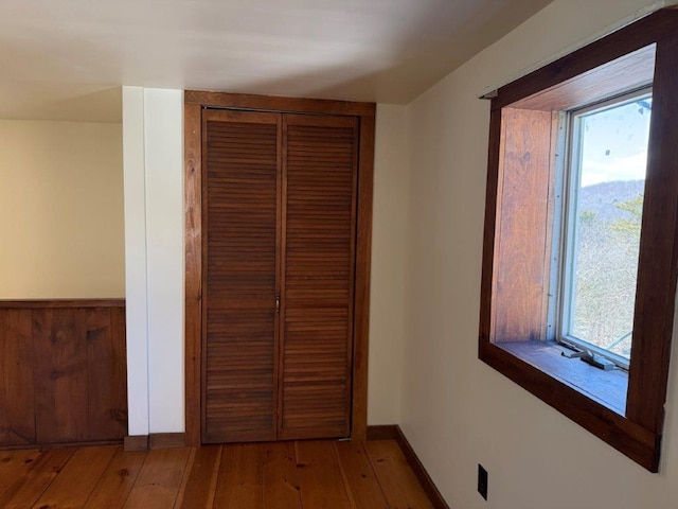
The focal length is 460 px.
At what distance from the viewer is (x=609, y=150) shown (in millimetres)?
1435

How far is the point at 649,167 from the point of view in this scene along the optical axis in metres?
1.00

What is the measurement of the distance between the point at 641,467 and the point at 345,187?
200cm

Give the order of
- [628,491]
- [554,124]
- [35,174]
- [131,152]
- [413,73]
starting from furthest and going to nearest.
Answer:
[35,174], [131,152], [413,73], [554,124], [628,491]

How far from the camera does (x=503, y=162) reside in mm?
1618

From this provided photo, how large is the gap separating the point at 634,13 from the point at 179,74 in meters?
1.89

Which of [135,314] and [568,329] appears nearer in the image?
[568,329]

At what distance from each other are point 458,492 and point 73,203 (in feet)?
10.9

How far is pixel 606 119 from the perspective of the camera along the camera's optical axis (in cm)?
145

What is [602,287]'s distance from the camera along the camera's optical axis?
4.77 ft

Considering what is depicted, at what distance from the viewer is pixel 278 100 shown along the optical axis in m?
2.57

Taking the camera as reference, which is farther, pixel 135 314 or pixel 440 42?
pixel 135 314

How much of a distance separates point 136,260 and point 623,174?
233cm

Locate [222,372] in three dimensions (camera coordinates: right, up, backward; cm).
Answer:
(-68, -70, -268)

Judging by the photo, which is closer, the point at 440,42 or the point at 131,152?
the point at 440,42

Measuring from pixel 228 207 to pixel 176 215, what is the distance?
0.29 meters

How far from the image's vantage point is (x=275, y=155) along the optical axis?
8.61ft

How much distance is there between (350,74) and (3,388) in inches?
102

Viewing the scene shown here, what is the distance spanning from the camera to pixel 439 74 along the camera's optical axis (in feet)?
6.86

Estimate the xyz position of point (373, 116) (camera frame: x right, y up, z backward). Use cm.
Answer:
(20, 81, -267)

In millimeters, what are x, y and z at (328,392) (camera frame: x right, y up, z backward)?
(-62, -851, -2803)

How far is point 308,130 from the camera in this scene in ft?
8.68

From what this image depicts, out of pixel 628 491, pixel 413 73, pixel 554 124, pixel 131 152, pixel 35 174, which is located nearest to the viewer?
pixel 628 491
